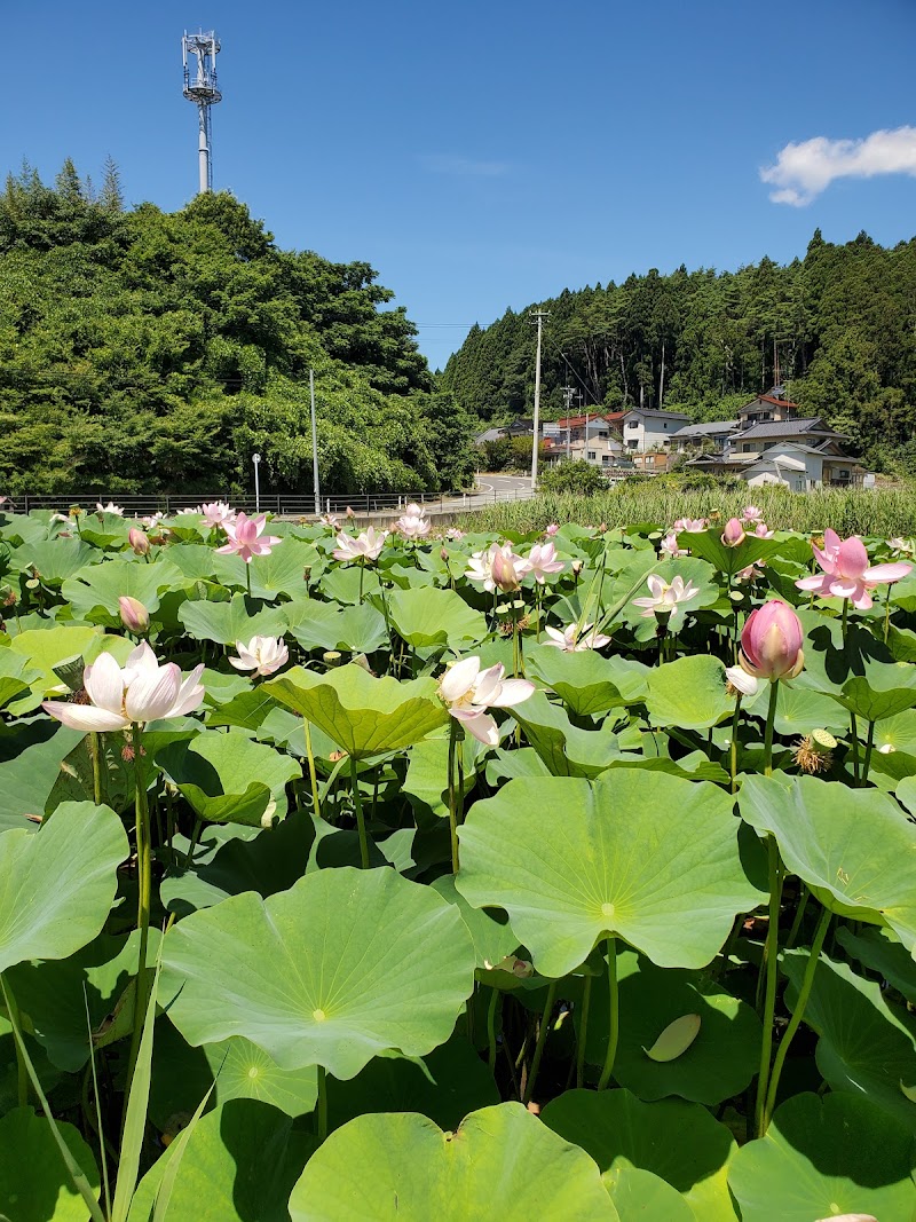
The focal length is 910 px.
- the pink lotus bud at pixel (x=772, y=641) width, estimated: 0.10 metres
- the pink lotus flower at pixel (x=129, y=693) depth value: 1.40 metres
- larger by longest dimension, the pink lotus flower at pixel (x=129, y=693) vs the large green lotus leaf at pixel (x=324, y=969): The large green lotus leaf
